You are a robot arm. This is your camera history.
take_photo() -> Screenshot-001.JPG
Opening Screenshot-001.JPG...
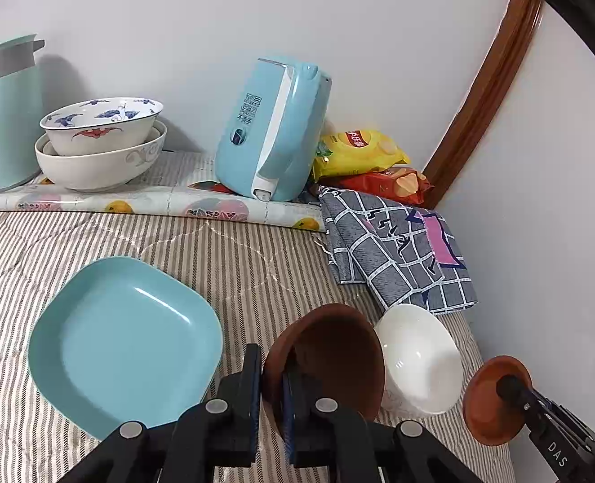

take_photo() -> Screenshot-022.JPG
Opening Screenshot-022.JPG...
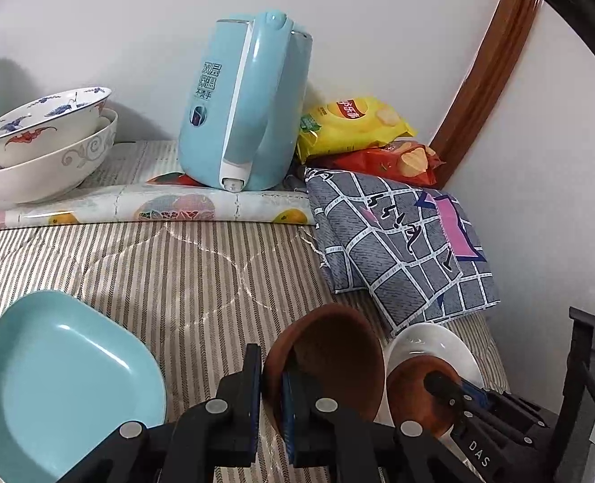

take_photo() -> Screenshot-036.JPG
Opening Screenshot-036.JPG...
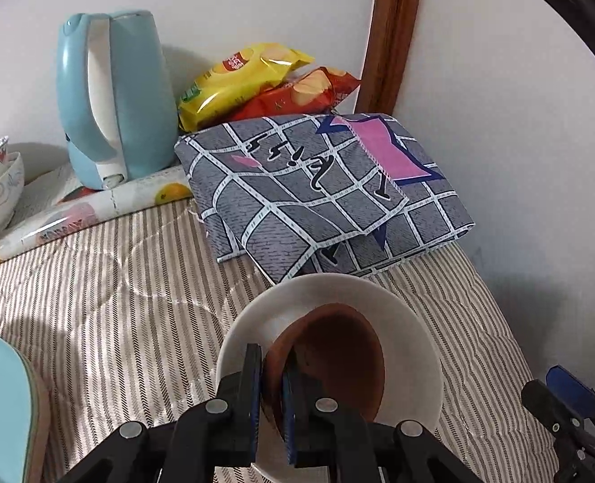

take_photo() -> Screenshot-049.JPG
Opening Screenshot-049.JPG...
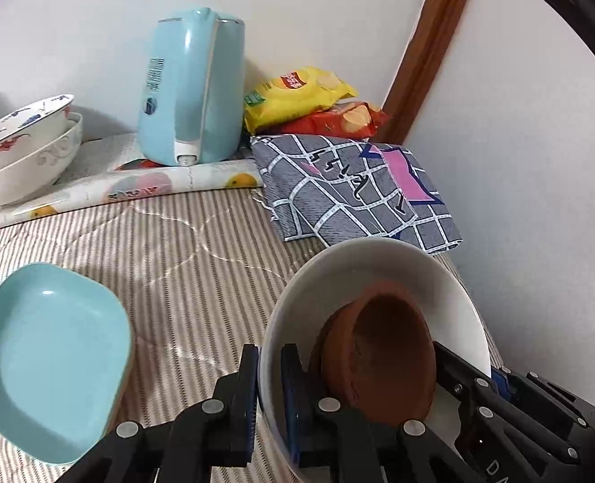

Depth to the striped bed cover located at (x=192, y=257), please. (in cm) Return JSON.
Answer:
{"result_cm": 25.3}
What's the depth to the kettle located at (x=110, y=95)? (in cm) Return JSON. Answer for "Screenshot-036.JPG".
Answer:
{"result_cm": 19.2}
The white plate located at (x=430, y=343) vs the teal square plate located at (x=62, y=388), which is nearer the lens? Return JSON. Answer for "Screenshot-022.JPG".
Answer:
{"result": "teal square plate"}
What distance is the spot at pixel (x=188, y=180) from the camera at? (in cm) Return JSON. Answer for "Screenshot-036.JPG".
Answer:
{"result_cm": 23.4}
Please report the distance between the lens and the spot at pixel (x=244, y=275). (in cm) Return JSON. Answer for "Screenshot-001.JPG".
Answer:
{"result_cm": 29.7}
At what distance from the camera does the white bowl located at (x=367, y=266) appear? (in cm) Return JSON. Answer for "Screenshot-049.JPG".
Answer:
{"result_cm": 13.7}
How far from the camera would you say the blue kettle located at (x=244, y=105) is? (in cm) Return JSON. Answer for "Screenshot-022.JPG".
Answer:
{"result_cm": 19.4}
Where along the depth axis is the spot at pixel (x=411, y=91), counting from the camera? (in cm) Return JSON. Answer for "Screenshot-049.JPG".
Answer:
{"result_cm": 49.9}
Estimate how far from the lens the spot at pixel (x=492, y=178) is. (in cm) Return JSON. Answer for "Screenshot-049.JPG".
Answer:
{"result_cm": 40.1}
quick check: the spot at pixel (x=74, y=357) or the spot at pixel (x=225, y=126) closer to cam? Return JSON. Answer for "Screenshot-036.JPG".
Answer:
{"result": "spot at pixel (x=74, y=357)"}
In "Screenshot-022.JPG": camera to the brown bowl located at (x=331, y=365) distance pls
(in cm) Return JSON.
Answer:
{"result_cm": 13.2}
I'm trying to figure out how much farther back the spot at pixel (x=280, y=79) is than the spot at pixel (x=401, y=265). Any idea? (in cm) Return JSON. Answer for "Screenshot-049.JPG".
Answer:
{"result_cm": 25.5}
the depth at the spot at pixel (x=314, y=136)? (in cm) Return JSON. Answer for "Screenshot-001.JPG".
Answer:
{"result_cm": 37.0}
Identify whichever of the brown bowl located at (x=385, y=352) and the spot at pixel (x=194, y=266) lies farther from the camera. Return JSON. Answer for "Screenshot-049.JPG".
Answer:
{"result": "spot at pixel (x=194, y=266)"}
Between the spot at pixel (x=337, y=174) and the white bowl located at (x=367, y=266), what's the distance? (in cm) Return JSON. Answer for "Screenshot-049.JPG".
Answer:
{"result_cm": 21.5}
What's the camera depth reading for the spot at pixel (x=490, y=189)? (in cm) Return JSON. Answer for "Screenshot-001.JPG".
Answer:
{"result_cm": 49.4}
